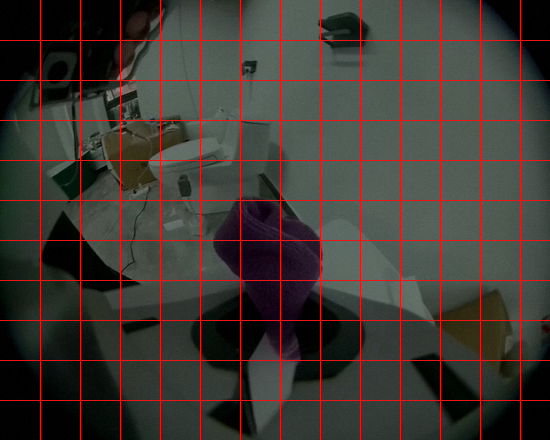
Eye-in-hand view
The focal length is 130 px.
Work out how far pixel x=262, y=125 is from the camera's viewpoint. 578 mm
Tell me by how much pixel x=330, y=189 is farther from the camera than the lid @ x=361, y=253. 314 mm
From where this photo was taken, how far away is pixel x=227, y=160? 665 mm
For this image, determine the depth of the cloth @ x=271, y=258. 75 mm
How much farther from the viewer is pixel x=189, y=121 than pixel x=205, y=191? 758 mm
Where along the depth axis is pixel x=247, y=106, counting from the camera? 1131 mm
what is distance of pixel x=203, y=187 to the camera 741 mm
